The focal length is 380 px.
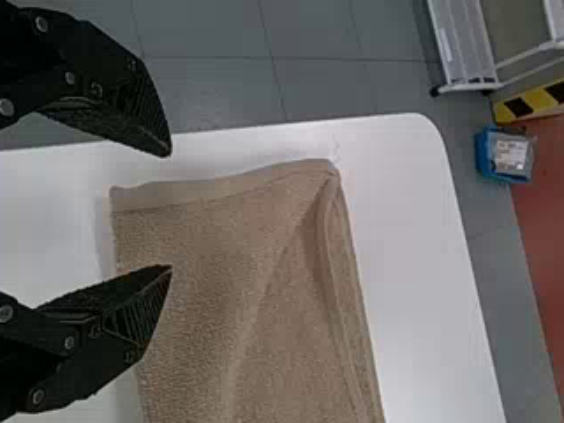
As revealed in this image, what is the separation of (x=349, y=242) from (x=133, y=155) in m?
0.170

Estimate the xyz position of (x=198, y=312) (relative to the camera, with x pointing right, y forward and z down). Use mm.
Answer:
(-53, 246, 64)

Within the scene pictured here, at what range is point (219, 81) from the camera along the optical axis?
1173mm

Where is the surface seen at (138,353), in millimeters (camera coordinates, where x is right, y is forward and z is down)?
(-55, 150, 54)

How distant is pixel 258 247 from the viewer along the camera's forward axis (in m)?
0.264

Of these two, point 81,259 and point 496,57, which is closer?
point 81,259

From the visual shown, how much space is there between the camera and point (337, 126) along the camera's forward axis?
12.44 inches

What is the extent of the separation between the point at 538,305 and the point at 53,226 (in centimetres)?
216.0

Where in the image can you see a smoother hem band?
[198, 191]

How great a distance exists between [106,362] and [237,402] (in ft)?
0.460

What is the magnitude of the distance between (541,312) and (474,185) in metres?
0.763

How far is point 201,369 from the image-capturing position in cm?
24.0

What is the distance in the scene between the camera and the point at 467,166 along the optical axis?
1.665 meters

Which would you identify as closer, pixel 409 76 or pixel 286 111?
pixel 286 111

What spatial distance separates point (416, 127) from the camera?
1.176 ft

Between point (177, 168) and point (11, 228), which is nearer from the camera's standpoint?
point (11, 228)

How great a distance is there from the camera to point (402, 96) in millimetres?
1519

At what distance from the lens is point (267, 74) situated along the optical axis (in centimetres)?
124.9
